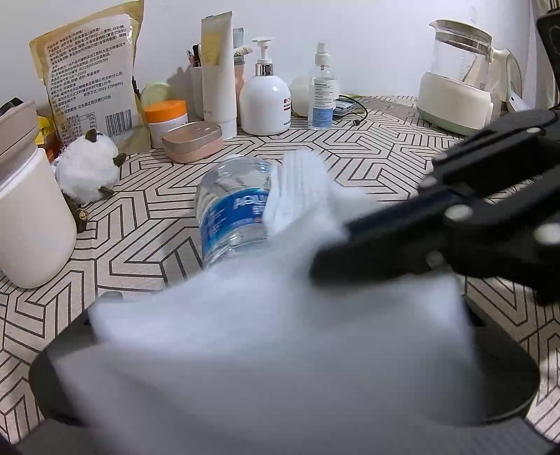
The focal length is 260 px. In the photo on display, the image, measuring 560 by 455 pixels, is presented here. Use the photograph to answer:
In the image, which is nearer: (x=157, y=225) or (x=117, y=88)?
(x=157, y=225)

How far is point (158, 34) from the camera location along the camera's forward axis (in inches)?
13.69

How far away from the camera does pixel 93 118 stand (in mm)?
262

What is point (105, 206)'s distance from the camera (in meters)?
0.235

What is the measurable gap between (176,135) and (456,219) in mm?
328

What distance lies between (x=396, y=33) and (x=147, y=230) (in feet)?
2.461

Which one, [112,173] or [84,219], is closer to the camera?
[84,219]

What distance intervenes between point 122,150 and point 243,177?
0.275m

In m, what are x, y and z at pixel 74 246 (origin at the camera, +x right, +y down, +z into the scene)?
(-0.191, 0.026, 0.180)

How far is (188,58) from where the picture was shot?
40.1 cm

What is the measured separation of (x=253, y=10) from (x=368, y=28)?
1.004 feet

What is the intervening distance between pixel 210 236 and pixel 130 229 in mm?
128

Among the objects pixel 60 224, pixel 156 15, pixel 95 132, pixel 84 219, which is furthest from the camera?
pixel 156 15

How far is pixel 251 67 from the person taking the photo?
369 millimetres

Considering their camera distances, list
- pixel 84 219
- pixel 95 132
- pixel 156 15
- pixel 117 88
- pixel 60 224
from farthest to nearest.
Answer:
1. pixel 156 15
2. pixel 117 88
3. pixel 95 132
4. pixel 84 219
5. pixel 60 224

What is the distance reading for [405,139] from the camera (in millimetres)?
383

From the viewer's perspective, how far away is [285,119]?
36.4cm

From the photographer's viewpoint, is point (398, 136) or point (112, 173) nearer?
point (112, 173)

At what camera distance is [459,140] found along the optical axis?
1.345ft

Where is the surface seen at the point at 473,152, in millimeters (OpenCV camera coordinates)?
(77, -27, 84)

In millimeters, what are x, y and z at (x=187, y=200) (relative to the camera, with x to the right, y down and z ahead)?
(-94, -18, 244)

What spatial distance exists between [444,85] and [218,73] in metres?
0.411

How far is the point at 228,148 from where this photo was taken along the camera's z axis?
1.109 feet
